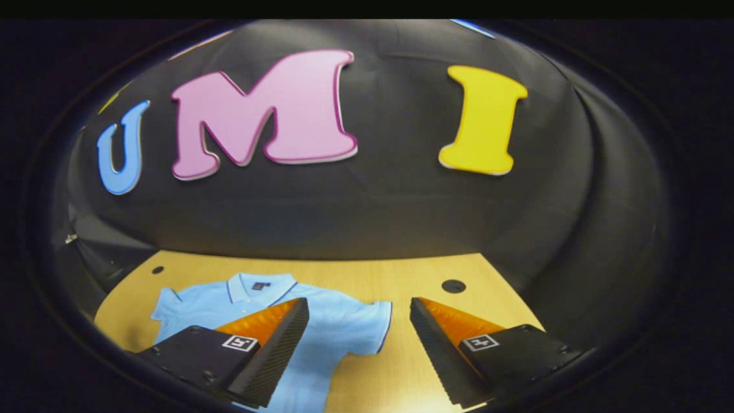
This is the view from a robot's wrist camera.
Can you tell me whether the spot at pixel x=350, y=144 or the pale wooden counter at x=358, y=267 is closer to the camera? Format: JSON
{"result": "spot at pixel x=350, y=144"}
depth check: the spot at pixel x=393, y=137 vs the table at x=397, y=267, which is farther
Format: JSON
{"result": "table at x=397, y=267"}
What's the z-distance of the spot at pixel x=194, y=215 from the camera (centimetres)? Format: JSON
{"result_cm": 35.8}
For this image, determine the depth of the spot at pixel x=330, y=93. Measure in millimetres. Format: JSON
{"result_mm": 252}
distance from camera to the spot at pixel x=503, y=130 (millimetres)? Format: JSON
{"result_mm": 289}
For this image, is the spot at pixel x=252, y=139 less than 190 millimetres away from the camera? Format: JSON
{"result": false}
